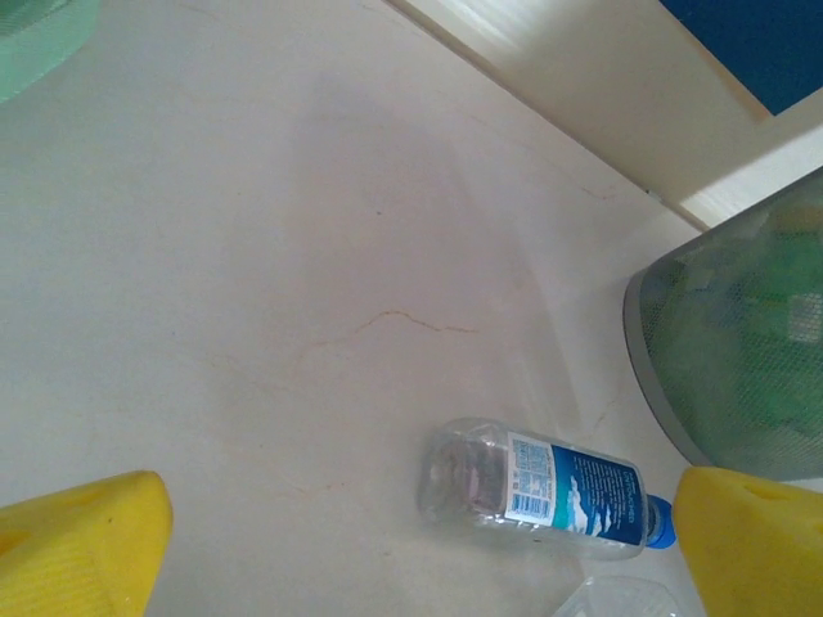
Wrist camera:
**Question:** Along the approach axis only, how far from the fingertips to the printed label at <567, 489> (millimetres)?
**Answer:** Approximately 118 millimetres.

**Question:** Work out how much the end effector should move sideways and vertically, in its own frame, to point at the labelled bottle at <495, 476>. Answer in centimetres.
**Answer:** Go 3.7 centimetres right and 10.3 centimetres down.

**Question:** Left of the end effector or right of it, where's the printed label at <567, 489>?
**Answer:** Hmm, right.

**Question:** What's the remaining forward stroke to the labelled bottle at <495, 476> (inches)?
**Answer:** Around 4.4 inches forward.

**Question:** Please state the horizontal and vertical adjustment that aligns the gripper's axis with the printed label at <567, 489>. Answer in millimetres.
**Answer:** Shift 75 millimetres right and 118 millimetres down.

